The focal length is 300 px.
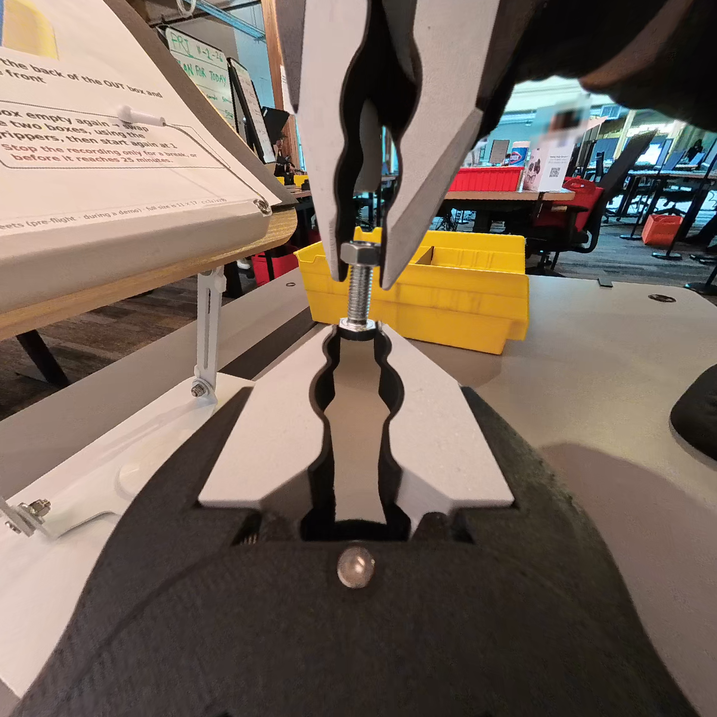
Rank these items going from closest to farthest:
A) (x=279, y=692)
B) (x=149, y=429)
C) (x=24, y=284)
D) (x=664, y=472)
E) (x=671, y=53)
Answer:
(x=279, y=692) → (x=24, y=284) → (x=671, y=53) → (x=664, y=472) → (x=149, y=429)

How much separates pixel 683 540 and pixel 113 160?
0.40 metres

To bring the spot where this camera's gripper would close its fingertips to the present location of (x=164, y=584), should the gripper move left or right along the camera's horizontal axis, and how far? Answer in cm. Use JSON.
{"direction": "left", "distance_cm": 3.2}

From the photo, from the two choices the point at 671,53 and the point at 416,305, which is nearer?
the point at 671,53

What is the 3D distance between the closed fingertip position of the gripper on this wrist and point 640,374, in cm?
35.8

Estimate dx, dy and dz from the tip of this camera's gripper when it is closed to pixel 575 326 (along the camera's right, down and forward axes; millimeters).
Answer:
(307, -30, 275)

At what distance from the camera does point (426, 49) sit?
0.10m

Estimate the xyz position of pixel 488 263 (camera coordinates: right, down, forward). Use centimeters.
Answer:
(21.3, -15.5, 49.2)

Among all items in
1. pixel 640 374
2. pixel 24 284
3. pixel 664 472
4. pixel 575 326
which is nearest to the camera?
pixel 24 284

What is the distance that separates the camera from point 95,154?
15.6 cm

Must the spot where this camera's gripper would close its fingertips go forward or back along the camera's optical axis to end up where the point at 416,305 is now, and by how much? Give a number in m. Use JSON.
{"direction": "forward", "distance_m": 0.217}

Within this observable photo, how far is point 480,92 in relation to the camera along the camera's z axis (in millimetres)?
93

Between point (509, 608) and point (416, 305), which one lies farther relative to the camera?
point (416, 305)

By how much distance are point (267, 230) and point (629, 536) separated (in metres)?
0.32

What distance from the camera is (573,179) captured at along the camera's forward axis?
1852 mm

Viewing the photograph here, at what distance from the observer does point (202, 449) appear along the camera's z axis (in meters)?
0.07

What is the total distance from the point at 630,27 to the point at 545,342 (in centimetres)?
30.2

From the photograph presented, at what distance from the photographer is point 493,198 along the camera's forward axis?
4.754 feet

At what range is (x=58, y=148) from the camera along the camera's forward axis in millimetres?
145

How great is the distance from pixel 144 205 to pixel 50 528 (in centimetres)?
20.9

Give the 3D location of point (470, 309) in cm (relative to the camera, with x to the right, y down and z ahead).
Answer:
(12.8, -5.6, 34.4)

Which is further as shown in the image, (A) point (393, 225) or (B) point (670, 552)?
(B) point (670, 552)

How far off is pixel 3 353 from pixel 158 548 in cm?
269.8

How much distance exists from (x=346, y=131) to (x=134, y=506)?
12.9 centimetres

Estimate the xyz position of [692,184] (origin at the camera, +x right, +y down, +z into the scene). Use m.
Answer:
(4.339, -2.263, 3.908)

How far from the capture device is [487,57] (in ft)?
0.30

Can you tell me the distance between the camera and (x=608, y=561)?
0.05m
